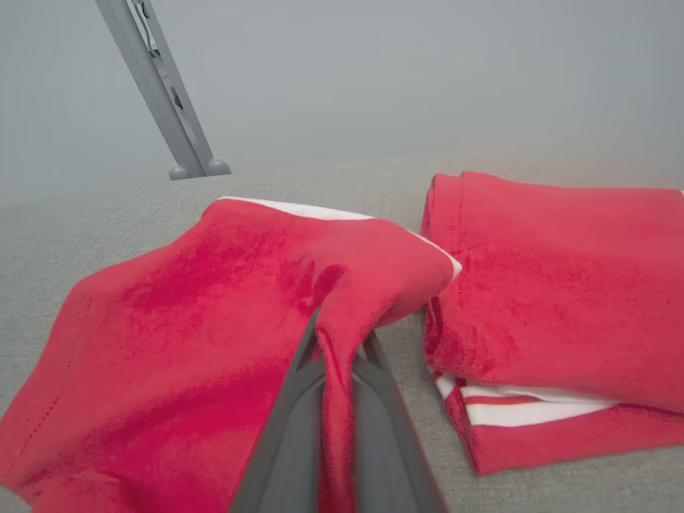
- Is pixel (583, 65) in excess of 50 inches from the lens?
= no
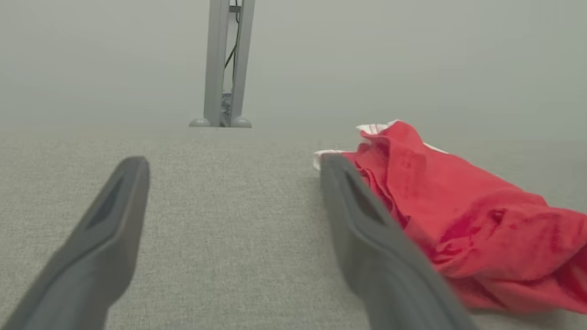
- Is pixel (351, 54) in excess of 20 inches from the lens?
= yes
